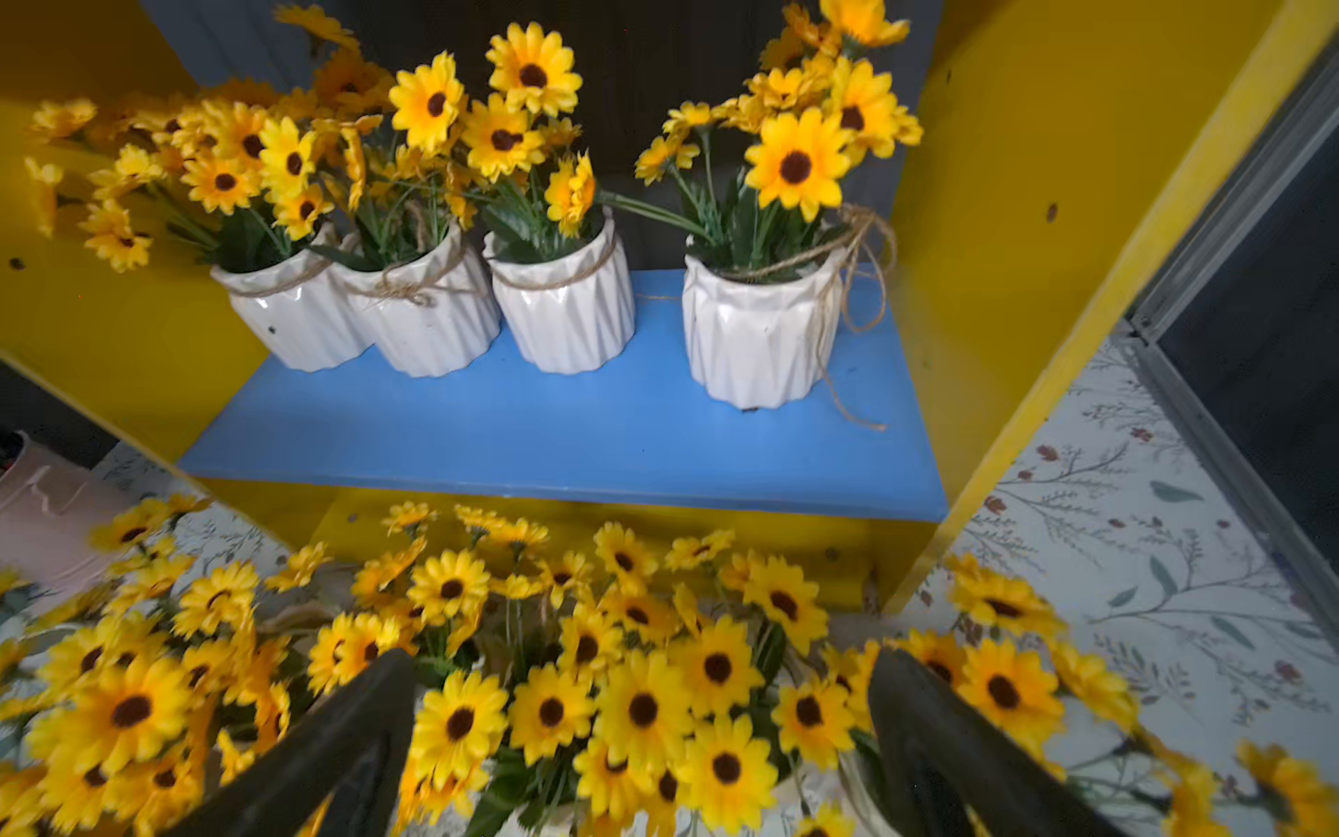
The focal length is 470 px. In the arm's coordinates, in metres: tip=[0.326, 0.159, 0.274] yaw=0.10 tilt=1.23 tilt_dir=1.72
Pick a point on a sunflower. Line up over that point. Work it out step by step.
Sunflower: at (727, 771)
Where the gripper would land: (692, 786)
Offset right in the picture ≈ 0.015 m
Offset up in the picture ≈ 0.005 m
Picture right, in the arm's axes = (cos(yaw), sin(yaw)) = (cos(0.10), sin(0.10)) = (0.995, 0.100)
Picture up, in the arm's axes = (-sin(yaw), cos(yaw)) = (-0.100, 0.995)
Move = offset right × picture right + offset up × picture up = 0.015 × (0.995, 0.100) + 0.005 × (-0.100, 0.995) = (0.014, 0.006) m
Goal = tip + move = (0.326, 0.159) + (0.014, 0.006) = (0.340, 0.165) m
Distance to move = √(0.014² + 0.006²) = 0.015 m
Lined up to begin with (within 0.02 m)? 0.015 < 0.02, so yes
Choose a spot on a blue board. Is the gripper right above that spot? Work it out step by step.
Blue board: at (616, 434)
Where the gripper would land: (692, 786)
Offset right in the picture ≈ -0.039 m
Offset up in the picture ≈ 0.165 m
Picture right, in the arm's axes = (cos(yaw), sin(yaw)) = (cos(0.10), sin(0.10)) = (0.995, 0.100)
Picture up, in the arm's axes = (-sin(yaw), cos(yaw)) = (-0.100, 0.995)
Move = offset right × picture right + offset up × picture up = -0.039 × (0.995, 0.100) + 0.165 × (-0.100, 0.995) = (-0.055, 0.160) m
Goal = tip + move = (0.326, 0.159) + (-0.055, 0.160) = (0.271, 0.319) m
Distance to move = √((-0.055)² + 0.160²) = 0.169 m
Lined up (within 0.02 m)? 0.169 ≥ 0.02, so no
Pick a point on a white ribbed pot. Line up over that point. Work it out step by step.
White ribbed pot: at (574, 321)
Where the gripper would land: (692, 786)
Offset right in the picture ≈ -0.060 m
Offset up in the picture ≈ 0.215 m
Picture right, in the arm's axes = (cos(yaw), sin(yaw)) = (cos(0.10), sin(0.10)) = (0.995, 0.100)
Picture up, in the arm's axes = (-sin(yaw), cos(yaw)) = (-0.100, 0.995)
Move = offset right × picture right + offset up × picture up = -0.060 × (0.995, 0.100) + 0.215 × (-0.100, 0.995) = (-0.081, 0.208) m
Goal = tip + move = (0.326, 0.159) + (-0.081, 0.208) = (0.245, 0.367) m
Distance to move = √((-0.081)² + 0.208²) = 0.223 m
Lined up to begin with (within 0.02 m)? 0.223 ≥ 0.02, so no
